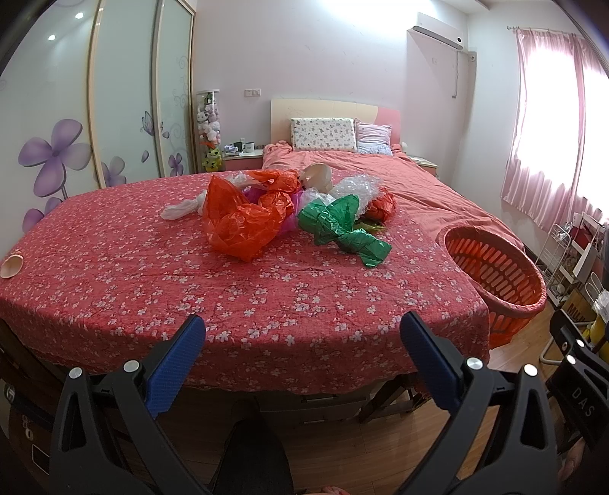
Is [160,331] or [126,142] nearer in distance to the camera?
[160,331]

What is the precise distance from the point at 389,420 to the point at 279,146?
2307mm

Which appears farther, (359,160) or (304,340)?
(359,160)

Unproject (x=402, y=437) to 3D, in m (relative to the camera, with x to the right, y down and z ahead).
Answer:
(0.380, 0.728, 0.627)

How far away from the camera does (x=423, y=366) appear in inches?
3.09

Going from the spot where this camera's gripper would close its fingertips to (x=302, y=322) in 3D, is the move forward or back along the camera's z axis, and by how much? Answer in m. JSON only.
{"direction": "forward", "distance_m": 0.055}

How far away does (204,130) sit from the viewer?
2058mm

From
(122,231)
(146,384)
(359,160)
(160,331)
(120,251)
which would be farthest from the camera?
(359,160)

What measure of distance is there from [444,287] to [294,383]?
191 mm

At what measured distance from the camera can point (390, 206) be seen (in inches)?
13.99

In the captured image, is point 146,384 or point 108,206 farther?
point 108,206

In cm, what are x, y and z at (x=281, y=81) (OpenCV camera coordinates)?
(-24.0, -178.4, 203.6)

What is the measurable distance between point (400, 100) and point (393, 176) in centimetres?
145.1

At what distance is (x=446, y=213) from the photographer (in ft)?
3.55

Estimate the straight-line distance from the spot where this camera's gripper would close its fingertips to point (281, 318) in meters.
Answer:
0.06

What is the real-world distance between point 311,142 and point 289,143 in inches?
10.66

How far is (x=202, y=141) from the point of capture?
2.14 metres

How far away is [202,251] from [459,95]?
11.787 feet

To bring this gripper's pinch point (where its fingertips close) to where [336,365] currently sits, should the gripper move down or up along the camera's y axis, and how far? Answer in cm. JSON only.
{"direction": "down", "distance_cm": 6.7}

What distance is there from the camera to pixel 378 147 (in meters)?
2.25

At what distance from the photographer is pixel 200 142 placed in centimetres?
215.4

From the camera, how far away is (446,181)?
2.86 m

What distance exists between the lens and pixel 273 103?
2.11 m

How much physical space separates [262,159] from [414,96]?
79.25 inches

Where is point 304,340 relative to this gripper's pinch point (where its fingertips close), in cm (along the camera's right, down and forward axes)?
(0.1, 3.6, 4.2)

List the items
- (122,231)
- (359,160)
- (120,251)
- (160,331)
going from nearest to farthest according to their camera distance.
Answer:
(160,331) → (120,251) → (122,231) → (359,160)

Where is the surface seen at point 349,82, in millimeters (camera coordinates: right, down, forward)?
(505, -1844, 2090)
